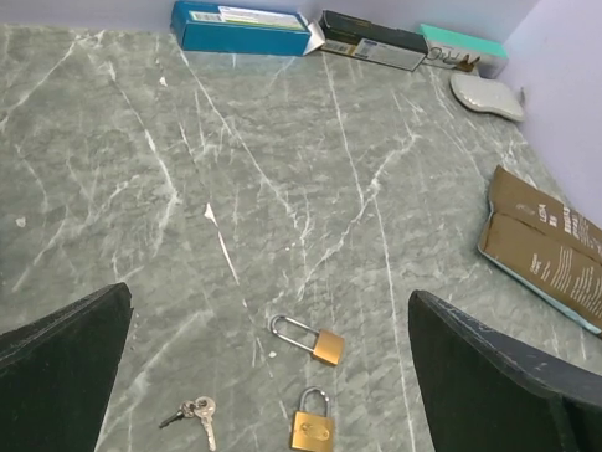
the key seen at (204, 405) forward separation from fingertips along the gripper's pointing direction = 7.1 cm
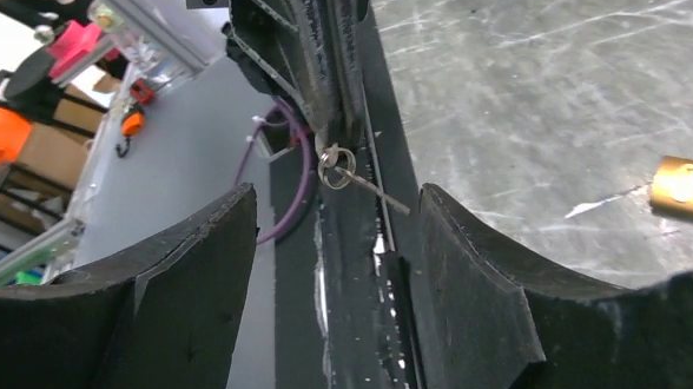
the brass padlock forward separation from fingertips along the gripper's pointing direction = 7.9 cm
